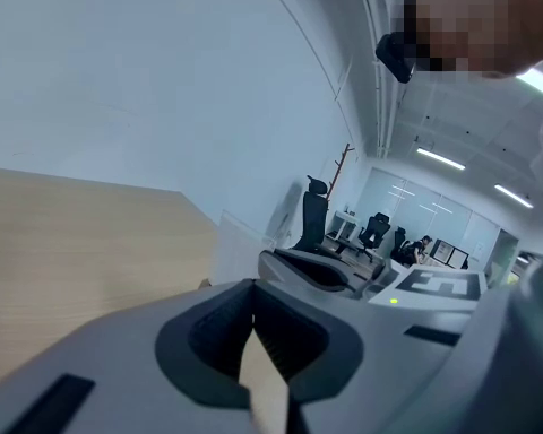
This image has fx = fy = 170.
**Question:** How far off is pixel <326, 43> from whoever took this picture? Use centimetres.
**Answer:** About 108.1 cm.

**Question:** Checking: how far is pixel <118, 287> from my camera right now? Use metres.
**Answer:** About 0.230 m.

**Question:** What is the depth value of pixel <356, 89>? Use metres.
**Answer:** About 2.040 m.

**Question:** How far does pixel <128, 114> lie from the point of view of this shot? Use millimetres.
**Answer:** About 441 mm.

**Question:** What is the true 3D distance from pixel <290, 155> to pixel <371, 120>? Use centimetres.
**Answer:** About 333.8 cm.

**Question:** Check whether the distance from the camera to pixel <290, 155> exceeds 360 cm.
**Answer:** No.

